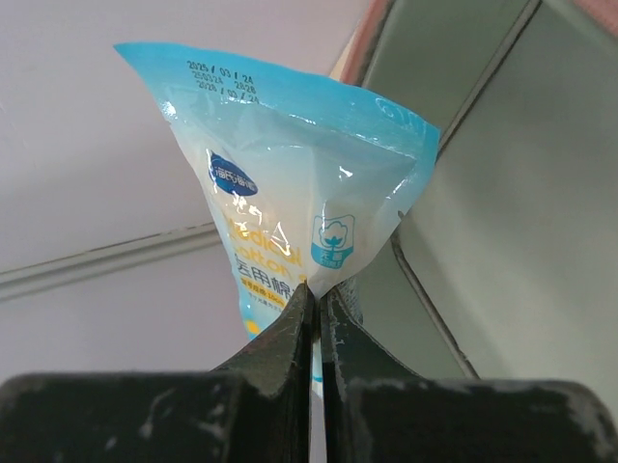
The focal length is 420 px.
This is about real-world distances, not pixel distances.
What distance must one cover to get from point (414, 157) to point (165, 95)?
0.077m

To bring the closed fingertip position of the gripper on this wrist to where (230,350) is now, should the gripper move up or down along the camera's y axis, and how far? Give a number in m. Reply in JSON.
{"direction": "down", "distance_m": 0.156}

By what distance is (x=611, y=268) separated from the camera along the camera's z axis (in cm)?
17.3

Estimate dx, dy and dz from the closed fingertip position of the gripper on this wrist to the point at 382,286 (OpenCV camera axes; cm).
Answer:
(4.9, 1.8, 14.8)

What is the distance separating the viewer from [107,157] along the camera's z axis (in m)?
0.360

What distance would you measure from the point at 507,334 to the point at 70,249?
1.709 feet

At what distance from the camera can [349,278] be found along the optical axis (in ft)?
0.458

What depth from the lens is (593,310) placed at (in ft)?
0.605

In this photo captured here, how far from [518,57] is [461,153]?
60mm

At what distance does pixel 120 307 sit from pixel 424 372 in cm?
47.7

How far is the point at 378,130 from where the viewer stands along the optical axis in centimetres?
11.7

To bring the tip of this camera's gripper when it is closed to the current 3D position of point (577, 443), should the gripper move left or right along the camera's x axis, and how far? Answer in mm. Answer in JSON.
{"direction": "right", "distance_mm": 16}

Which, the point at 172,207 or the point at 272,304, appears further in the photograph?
the point at 172,207

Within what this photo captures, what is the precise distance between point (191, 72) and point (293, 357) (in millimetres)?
87

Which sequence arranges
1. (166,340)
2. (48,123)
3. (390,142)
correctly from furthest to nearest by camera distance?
(166,340), (48,123), (390,142)

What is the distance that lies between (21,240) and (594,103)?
0.526 meters

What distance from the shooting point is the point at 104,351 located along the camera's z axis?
577 millimetres

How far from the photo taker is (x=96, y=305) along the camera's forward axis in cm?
59.0

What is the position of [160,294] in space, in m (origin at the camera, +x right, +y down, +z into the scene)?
(-0.216, 0.092, 0.620)

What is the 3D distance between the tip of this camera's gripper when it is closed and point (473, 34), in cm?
12.6

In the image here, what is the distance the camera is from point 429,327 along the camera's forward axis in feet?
0.920

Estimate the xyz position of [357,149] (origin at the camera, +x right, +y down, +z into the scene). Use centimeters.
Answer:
(1.4, -2.4, 12.0)

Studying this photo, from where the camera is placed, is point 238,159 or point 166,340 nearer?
point 238,159

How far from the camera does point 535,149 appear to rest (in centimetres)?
19.3

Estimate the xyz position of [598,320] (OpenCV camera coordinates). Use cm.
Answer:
(13.3, 4.1, 18.4)

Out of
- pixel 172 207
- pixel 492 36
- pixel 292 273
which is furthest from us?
pixel 172 207

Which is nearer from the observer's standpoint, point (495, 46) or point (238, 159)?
point (238, 159)
